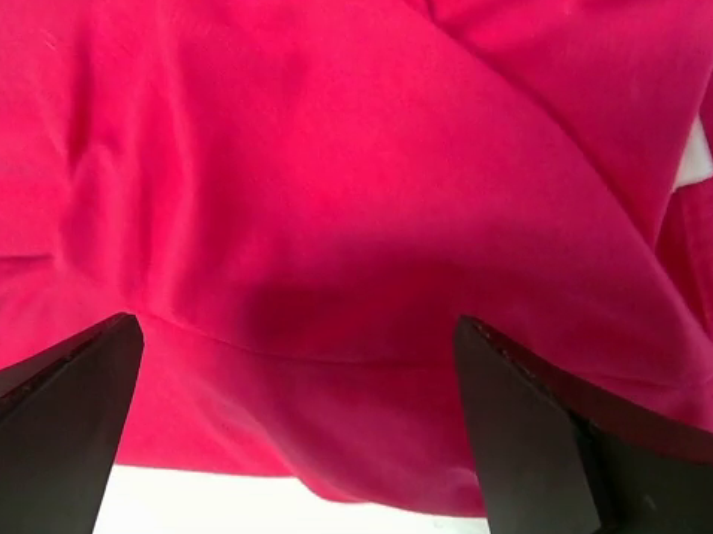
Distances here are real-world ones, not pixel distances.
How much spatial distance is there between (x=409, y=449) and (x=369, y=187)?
0.088m

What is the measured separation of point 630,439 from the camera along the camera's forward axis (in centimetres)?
7.6

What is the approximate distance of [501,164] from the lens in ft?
0.545

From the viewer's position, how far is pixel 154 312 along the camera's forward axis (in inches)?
8.30

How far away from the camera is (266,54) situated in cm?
18.2

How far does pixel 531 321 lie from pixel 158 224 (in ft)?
0.435

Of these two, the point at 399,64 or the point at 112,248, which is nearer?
the point at 399,64

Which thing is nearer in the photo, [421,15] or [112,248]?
[421,15]

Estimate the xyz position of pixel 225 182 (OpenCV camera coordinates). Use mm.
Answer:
(-44, -28, 194)

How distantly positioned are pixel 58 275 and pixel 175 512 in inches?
4.62

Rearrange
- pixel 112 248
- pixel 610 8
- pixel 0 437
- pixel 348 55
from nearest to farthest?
pixel 0 437
pixel 610 8
pixel 348 55
pixel 112 248

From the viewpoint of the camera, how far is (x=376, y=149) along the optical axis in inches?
6.99

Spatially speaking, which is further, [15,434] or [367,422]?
[367,422]

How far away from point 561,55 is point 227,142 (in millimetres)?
104

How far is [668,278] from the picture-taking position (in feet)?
0.532

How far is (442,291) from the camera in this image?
183 mm

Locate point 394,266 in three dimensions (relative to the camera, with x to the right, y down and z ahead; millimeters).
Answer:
(12, 0, 185)

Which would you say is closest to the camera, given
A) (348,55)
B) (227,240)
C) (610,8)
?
(610,8)

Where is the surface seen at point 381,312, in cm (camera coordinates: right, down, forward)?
(0.8, 1.5, 19.1)

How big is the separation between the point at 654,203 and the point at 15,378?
0.509ft

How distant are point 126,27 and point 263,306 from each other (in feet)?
0.360

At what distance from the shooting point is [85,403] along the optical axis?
0.366 ft

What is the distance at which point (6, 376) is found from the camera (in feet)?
0.316
